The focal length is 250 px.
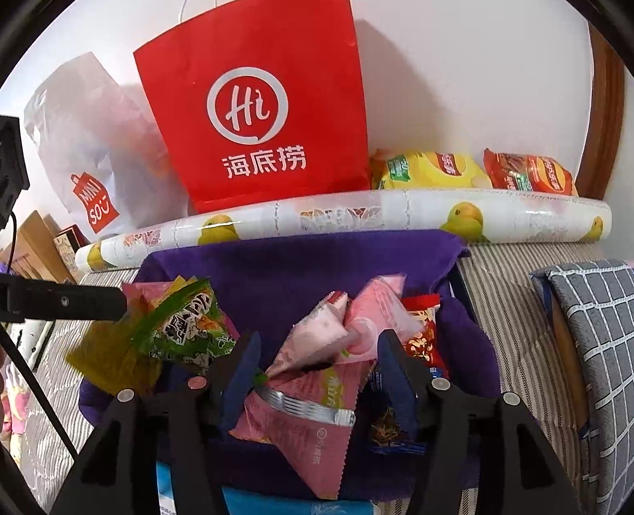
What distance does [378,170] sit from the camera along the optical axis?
0.958 feet

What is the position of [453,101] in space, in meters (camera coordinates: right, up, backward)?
(0.193, 0.226, -0.275)

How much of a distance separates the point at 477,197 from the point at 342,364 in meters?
0.206

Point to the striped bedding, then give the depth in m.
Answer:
(516, 302), 0.188 m

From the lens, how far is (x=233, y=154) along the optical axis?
25.0 cm

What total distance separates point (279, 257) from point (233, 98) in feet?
0.545

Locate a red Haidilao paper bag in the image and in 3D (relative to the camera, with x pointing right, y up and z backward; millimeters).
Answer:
(256,112), at (-58, 141, -212)

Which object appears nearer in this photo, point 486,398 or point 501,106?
point 486,398

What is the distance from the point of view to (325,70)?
0.594 ft

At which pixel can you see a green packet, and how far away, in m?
(186,326), 0.127 m

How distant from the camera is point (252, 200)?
291mm

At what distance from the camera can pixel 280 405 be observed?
109mm

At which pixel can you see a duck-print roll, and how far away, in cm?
(355, 215), 22.8 cm

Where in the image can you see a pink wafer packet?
[310, 417]

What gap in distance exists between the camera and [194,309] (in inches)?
5.39

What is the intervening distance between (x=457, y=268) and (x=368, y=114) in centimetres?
24.7

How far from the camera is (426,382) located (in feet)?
0.239

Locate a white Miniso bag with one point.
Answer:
[91,153]

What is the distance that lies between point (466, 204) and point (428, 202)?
0.041 m

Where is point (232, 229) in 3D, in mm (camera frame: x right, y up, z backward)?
(-84, 28, -244)

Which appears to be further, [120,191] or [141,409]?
[120,191]

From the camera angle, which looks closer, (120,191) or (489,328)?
(489,328)

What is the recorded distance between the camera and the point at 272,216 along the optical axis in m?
0.238
